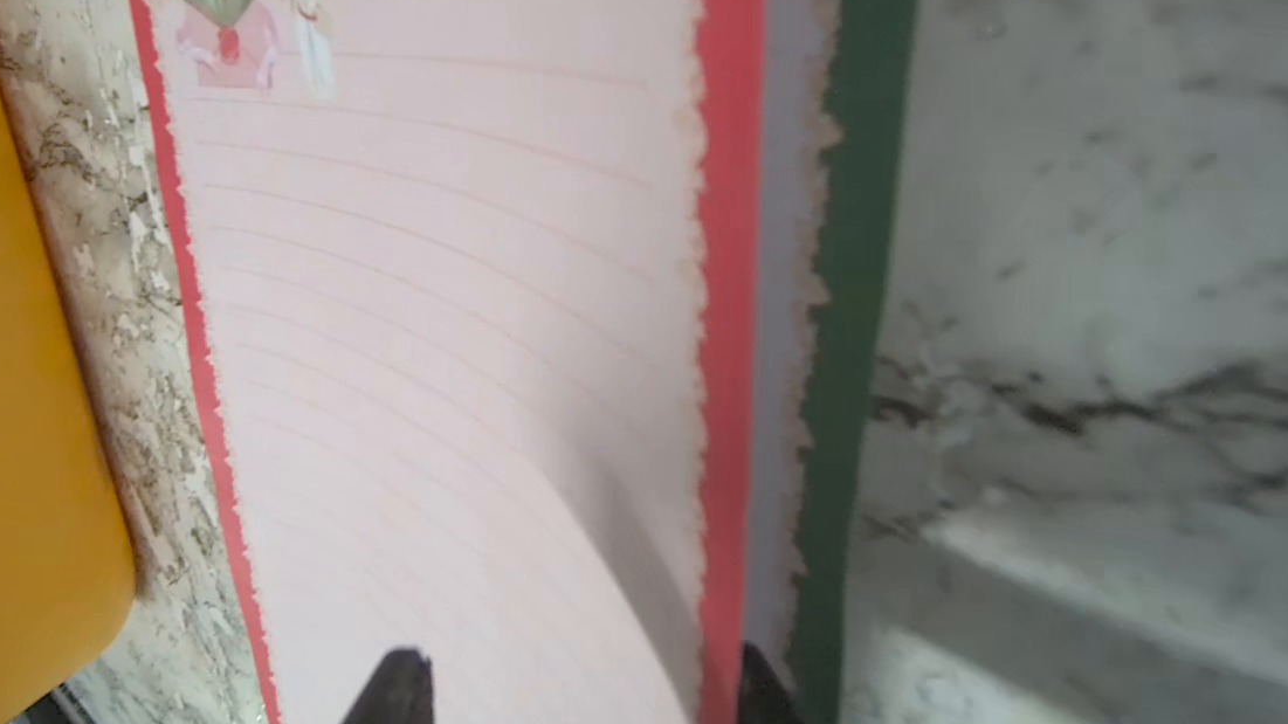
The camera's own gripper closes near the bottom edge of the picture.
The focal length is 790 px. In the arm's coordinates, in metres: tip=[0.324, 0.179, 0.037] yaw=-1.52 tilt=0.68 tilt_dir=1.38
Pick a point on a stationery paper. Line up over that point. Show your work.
Stationery paper: at (453, 283)
Going straight down, the gripper lands at: (677, 564)
Error right in the image ≈ -0.042 m
Error up in the image ≈ 0.032 m
Image right, in the arm's axes = (cos(yaw), sin(yaw)) = (cos(-1.52), sin(-1.52)) = (0.051, -0.999)
Image up, in the arm's axes = (-sin(yaw), cos(yaw)) = (0.999, 0.051)
Move = error right × image right + error up × image up = -0.042 × (0.051, -0.999) + 0.032 × (0.999, 0.051) = (0.030, 0.044) m
Target = tip + move = (0.324, 0.179) + (0.030, 0.044) = (0.354, 0.223) m
Length of the move = √(0.030² + 0.044²) = 0.053 m
Lined up to begin with (within 0.02 m)? 0.053 ≥ 0.02, so no
